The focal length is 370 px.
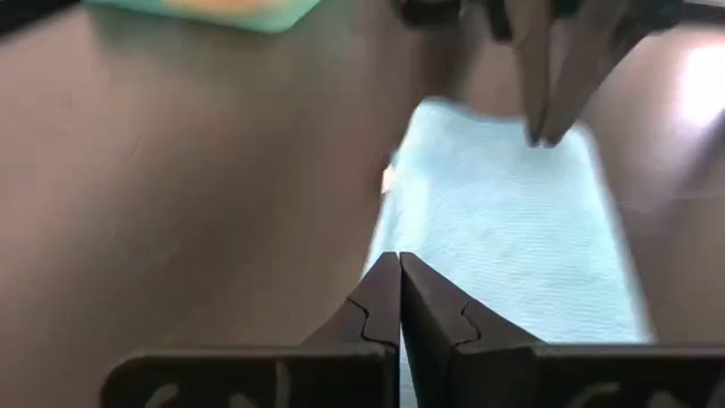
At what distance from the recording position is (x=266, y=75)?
0.282 meters

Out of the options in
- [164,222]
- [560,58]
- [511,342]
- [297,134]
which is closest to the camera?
[511,342]

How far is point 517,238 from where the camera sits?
0.172 meters

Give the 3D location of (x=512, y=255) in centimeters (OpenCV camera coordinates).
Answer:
(6.7, 2.2, 16.6)

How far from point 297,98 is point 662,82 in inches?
11.28

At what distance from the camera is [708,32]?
0.352m

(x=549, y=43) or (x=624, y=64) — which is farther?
(x=624, y=64)

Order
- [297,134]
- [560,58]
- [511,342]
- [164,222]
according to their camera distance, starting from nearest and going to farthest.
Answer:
[511,342], [560,58], [164,222], [297,134]

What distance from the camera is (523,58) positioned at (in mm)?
141

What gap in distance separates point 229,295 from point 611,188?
0.210 m

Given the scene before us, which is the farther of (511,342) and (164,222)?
(164,222)

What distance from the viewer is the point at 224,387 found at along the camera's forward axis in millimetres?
36

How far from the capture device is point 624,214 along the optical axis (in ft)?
0.636

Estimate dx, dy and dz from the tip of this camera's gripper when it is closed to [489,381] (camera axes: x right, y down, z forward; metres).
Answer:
(0.006, 0.003, -0.063)

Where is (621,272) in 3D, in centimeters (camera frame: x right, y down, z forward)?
(11.5, 2.9, 16.3)

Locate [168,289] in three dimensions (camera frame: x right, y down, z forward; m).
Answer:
(-0.085, 0.036, 0.158)

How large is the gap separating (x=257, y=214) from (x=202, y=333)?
64 mm

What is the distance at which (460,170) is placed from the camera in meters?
0.201

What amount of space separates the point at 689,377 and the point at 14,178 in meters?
0.282

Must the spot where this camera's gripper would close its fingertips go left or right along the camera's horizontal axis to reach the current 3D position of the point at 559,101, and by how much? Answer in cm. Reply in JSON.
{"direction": "right", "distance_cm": 6.5}

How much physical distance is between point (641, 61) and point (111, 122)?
41.6 cm

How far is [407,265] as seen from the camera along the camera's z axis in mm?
95

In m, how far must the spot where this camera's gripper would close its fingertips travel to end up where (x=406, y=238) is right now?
0.064

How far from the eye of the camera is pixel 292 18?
13.63 inches

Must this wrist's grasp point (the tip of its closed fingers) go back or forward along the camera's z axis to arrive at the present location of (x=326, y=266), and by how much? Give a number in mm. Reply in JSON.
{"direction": "forward", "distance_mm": 58}

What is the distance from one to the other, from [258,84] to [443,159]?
154 mm

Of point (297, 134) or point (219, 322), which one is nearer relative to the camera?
point (219, 322)
